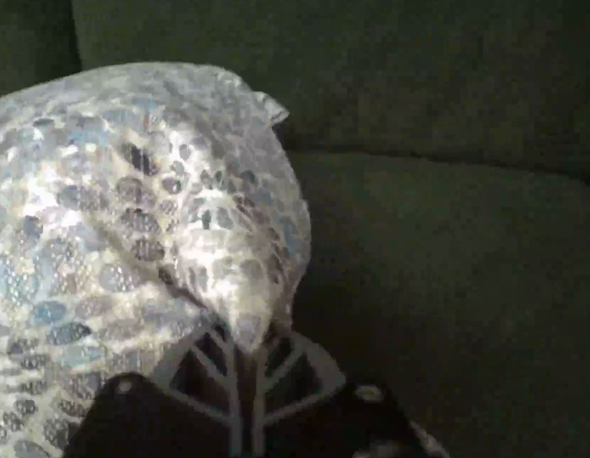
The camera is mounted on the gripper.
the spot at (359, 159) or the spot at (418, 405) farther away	the spot at (359, 159)
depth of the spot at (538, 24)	15.4 in
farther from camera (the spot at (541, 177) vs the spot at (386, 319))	the spot at (541, 177)
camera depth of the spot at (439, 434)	10.8 in
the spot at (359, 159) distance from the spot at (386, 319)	10.1 in
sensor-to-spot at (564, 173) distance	20.1 in
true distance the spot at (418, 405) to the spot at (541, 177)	16.1 in
